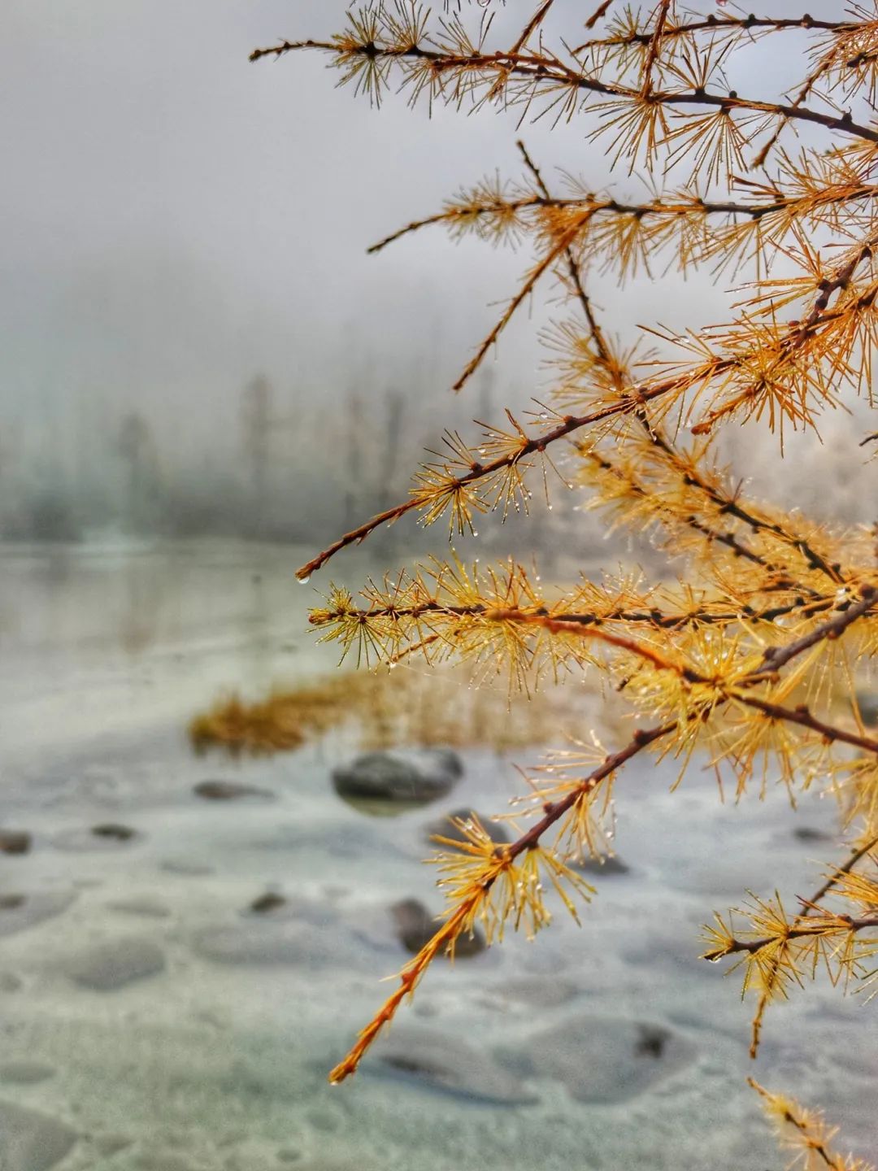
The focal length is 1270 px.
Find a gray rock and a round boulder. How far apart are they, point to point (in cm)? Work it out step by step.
Gray rock: at (608, 1056), depth: about 327.4 cm
Round boulder: at (399, 777), depth: about 420.1 cm
Difference across the image: about 81.2 cm
Depth difference = 420.1 - 327.4 = 92.7 cm
Distance = sqrt(difference across the image^2 + depth difference^2) = sqrt(81.2^2 + 92.7^2) = 123.2 cm
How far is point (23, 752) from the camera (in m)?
4.01
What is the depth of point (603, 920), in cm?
372.4
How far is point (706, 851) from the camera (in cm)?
396.9
